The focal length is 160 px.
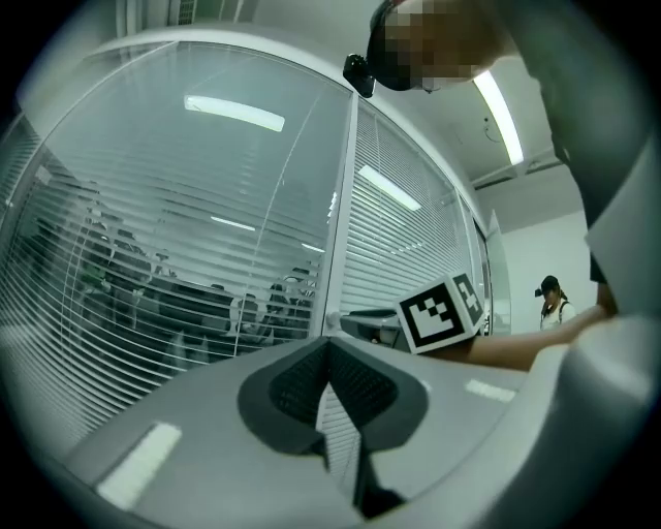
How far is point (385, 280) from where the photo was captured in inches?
16.83

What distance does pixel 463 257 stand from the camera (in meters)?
0.797

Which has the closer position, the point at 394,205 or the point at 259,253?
the point at 259,253

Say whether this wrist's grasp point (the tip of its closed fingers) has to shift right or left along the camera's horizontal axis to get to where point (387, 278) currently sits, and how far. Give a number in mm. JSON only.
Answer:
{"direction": "right", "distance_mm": 156}

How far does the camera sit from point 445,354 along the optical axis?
129mm

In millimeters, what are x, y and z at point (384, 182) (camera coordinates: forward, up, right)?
(522, 301, 199)

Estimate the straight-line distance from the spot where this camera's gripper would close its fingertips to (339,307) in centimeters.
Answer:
21.0

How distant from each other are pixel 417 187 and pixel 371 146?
0.303 m

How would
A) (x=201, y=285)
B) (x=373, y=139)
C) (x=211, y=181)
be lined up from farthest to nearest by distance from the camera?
(x=373, y=139)
(x=211, y=181)
(x=201, y=285)

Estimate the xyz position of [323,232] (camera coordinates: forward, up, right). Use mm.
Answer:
(358, 72, -17)

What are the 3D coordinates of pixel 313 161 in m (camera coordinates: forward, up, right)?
(0.380, 0.279, -0.048)

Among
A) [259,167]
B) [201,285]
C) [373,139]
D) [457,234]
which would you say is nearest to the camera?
[201,285]

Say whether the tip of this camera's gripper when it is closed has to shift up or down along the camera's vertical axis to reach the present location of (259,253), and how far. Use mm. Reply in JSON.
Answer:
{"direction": "up", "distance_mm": 72}

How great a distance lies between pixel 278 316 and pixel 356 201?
0.360 meters

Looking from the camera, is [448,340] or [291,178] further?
[291,178]

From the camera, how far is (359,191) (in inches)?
17.43

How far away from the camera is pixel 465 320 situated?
11.4 cm

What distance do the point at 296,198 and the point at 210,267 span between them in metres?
0.230

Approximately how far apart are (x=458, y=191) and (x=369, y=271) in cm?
132.7

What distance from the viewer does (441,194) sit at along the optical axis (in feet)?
2.703

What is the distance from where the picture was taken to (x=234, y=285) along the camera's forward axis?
9.87 inches

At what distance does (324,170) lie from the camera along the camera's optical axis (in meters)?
0.392

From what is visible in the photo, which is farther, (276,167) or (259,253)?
(276,167)

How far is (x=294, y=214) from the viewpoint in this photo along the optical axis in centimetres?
33.1

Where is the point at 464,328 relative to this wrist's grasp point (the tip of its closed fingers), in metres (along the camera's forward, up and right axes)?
(0.002, -0.006, 0.115)

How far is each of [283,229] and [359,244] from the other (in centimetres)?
19.8

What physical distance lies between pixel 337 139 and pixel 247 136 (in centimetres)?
29.0
